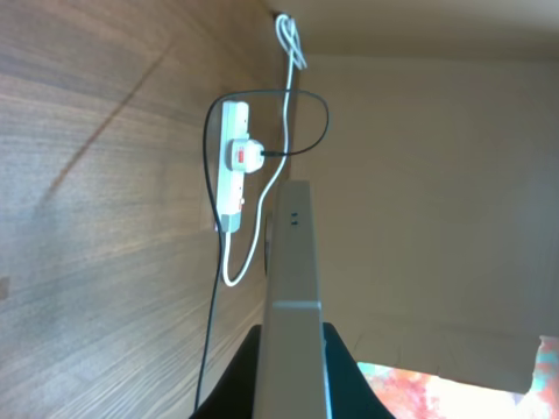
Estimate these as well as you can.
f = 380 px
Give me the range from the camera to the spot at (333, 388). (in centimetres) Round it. 6 centimetres
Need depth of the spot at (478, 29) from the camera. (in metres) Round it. 0.70 metres
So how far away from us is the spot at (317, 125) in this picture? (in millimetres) 943 millimetres
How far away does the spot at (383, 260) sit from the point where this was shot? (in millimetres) 937 millimetres
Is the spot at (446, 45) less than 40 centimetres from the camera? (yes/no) no
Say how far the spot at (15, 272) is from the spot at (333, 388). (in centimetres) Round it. 30 centimetres
